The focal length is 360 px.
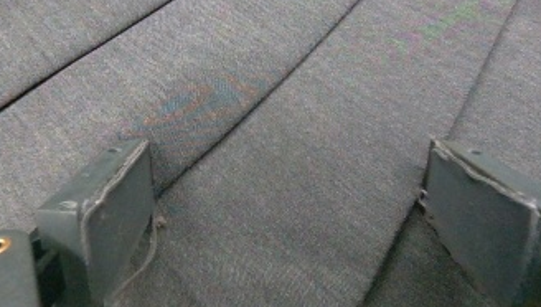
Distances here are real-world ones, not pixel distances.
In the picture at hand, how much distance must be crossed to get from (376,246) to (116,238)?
0.198 ft

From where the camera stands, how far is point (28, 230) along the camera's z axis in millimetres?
82

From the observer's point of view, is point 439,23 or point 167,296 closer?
point 167,296

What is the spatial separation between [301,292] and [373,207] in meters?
0.031

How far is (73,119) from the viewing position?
3.83 inches

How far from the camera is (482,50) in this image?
12.8 cm

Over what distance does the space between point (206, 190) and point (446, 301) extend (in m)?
0.059

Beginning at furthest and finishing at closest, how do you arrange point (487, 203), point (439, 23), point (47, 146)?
point (439, 23) → point (47, 146) → point (487, 203)

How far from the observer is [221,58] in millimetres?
122

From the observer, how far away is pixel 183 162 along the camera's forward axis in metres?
0.093

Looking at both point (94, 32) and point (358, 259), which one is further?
point (94, 32)

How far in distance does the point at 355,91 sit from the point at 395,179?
35mm

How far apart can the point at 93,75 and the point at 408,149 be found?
0.315 feet

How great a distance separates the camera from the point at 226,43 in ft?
0.411

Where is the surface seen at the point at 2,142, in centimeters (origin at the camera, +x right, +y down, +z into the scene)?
(-7.2, -0.3, 9.3)

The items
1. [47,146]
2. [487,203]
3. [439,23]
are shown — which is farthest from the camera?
[439,23]

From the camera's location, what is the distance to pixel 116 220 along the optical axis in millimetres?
66

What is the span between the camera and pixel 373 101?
11.6 centimetres

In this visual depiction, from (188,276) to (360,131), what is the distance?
6.4 centimetres

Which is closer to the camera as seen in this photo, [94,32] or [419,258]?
[419,258]

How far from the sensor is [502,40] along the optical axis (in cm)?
13.1

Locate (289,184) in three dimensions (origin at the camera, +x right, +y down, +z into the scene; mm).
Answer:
(5, 8, 99)

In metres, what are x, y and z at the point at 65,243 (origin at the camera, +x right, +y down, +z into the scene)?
(-0.033, 0.014, 0.056)
